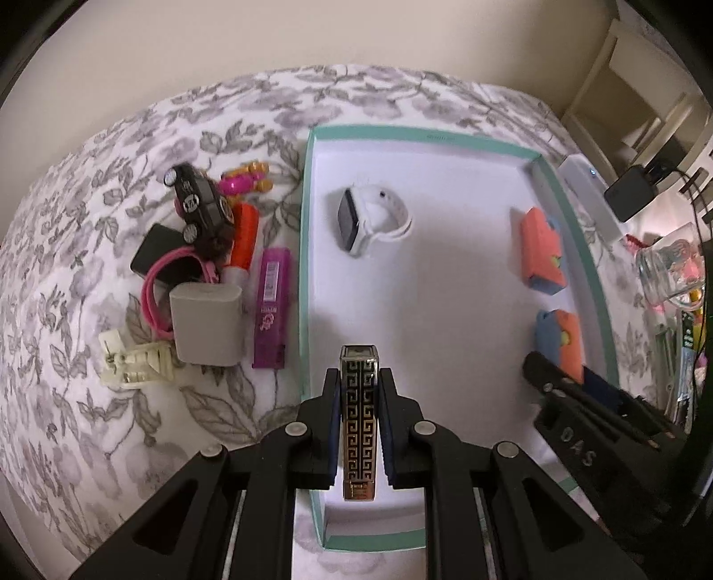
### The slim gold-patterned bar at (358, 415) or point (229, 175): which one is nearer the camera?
slim gold-patterned bar at (358, 415)

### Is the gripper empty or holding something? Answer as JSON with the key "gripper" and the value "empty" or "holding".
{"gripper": "holding"}

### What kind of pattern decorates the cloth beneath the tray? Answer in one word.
Floral

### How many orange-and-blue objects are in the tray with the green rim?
There are two orange-and-blue objects in the tray.

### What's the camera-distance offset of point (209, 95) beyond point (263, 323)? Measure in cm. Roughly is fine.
11

